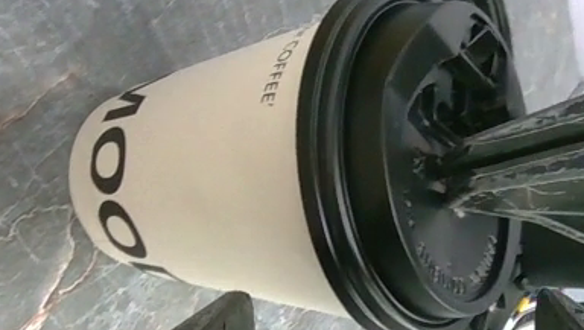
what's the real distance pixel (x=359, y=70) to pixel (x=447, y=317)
6.2 cm.
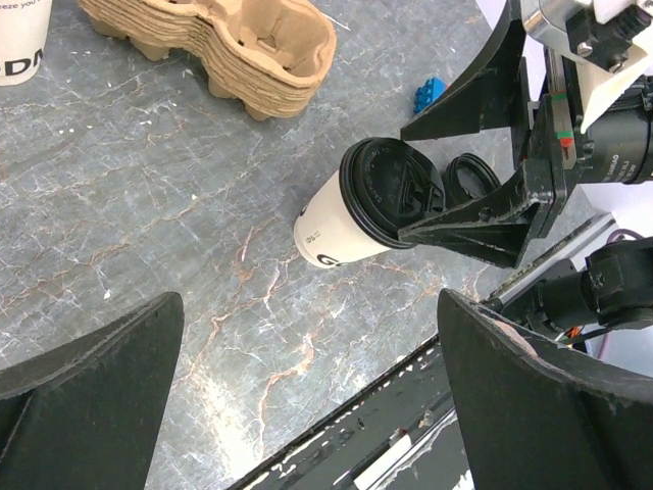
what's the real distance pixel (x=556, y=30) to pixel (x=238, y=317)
28.1 cm.
